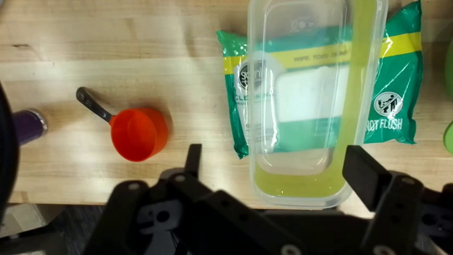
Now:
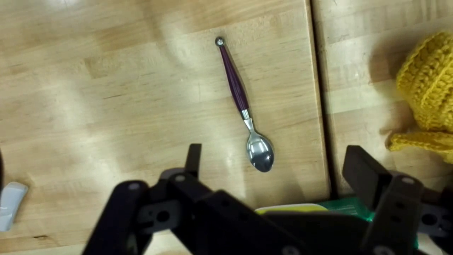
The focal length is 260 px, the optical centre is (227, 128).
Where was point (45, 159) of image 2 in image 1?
out of view
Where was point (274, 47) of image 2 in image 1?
out of view
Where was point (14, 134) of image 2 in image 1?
out of view
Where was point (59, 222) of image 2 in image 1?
[48, 29]
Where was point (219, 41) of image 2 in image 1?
out of view
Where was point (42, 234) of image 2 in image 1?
[25, 42]
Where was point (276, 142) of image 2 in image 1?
out of view
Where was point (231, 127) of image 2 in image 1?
out of view
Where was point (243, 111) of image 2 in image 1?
out of view
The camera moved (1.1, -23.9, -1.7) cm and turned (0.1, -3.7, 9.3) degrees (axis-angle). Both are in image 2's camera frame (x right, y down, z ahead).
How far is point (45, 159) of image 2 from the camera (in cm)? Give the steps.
In image 1: out of view, so can't triangulate
Depth ≈ 36.3 cm
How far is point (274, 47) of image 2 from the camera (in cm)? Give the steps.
In image 1: out of view, so can't triangulate
Depth ≈ 29.2 cm
